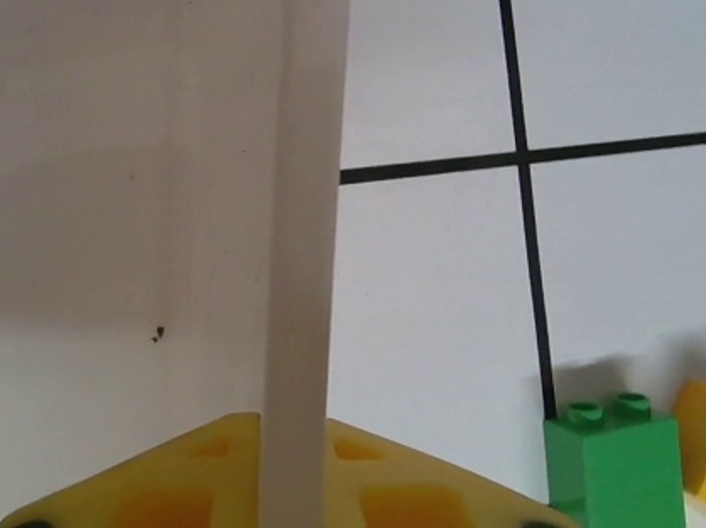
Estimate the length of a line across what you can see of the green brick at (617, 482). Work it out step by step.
Real size ≈ 3.5 cm
Edges: (548, 488), (681, 477)
Size in the image = √((681 − 548)² + (488 − 477)²) = 133 px
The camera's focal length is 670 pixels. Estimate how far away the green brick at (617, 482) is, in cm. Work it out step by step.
Depth = focal length × real size / size in the image = 670 × 3.5 / 133 = 17.6 cm
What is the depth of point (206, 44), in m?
0.163
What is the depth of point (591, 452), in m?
0.175
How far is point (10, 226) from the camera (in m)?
0.149
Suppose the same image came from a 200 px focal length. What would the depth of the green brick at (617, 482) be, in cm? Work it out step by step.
Depth = focal length × real size / size in the image = 200 × 3.5 / 133 = 5.3 cm
